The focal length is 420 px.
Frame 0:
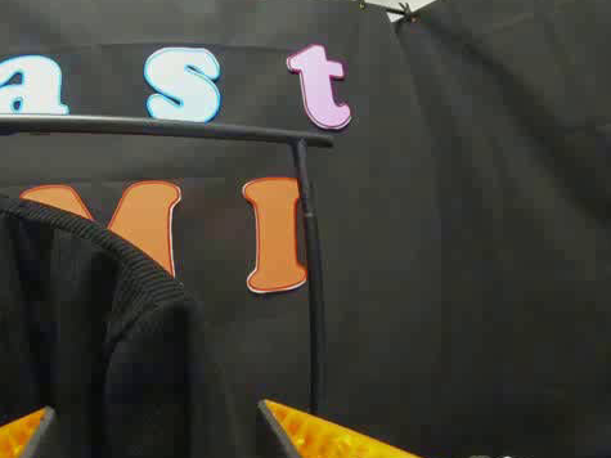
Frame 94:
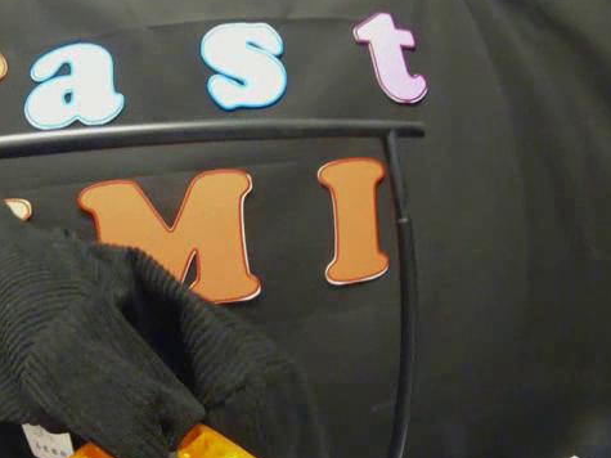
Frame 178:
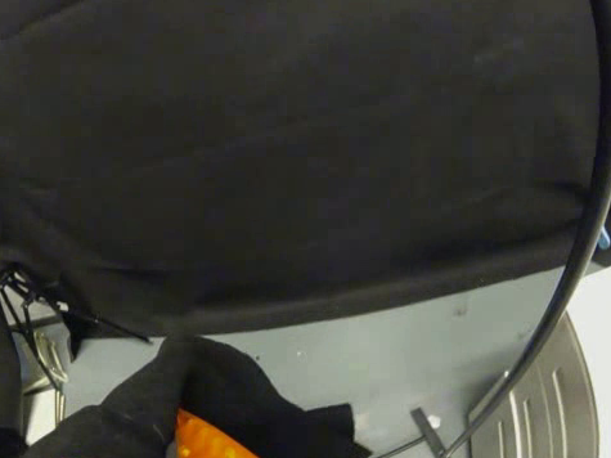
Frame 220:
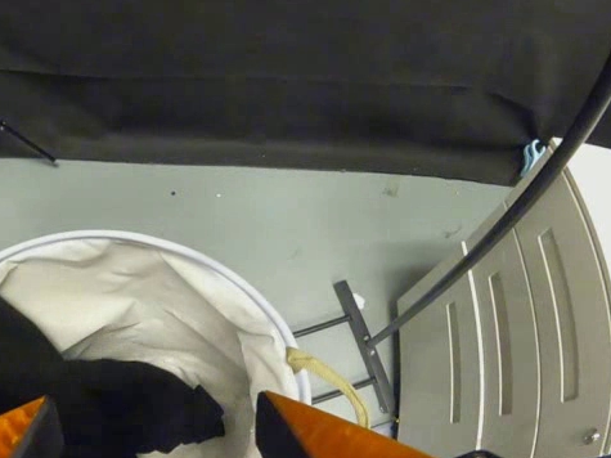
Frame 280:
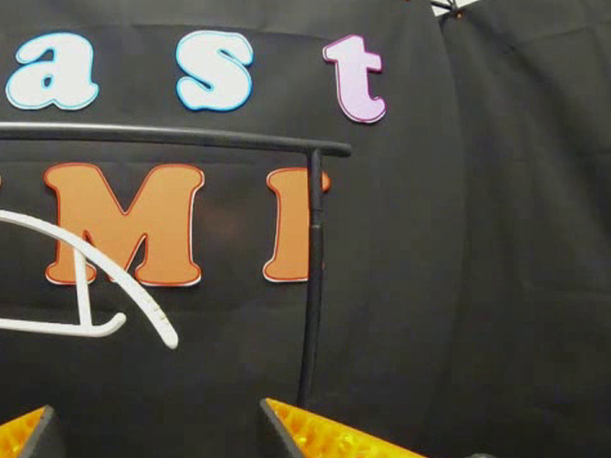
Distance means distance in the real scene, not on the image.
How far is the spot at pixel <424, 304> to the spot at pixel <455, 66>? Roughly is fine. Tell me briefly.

Approximately 90 cm.

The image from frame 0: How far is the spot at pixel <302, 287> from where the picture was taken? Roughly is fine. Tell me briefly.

Maybe 111 cm.

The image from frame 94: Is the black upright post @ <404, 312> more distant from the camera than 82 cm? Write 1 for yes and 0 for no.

0

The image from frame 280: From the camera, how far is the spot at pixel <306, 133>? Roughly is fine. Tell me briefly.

It's roughly 108 cm from the lens.

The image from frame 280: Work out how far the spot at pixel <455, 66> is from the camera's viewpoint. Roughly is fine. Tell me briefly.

It's about 131 cm away.

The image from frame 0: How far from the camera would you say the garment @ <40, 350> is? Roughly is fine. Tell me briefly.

The camera is 21 cm from the garment @ <40, 350>.

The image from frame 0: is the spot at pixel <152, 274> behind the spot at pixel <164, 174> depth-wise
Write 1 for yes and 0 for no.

0

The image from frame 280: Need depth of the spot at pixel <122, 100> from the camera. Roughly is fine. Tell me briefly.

I'd say 92 cm.

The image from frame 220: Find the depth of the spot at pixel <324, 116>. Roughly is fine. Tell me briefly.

Depth: 105 cm.

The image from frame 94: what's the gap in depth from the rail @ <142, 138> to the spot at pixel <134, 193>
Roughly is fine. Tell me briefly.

That's about 56 cm.

